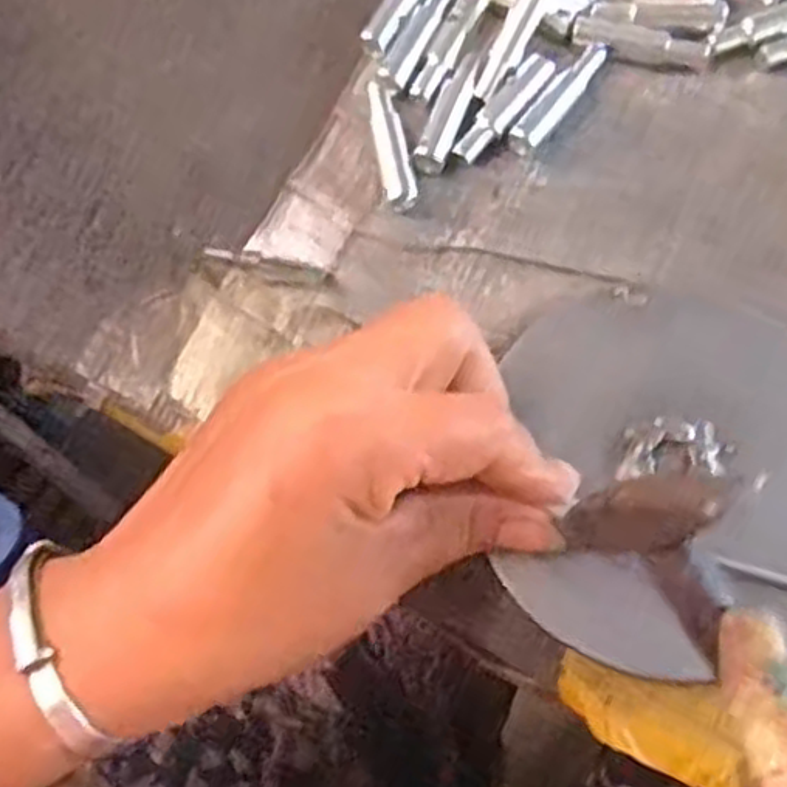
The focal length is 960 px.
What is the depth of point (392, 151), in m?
0.342
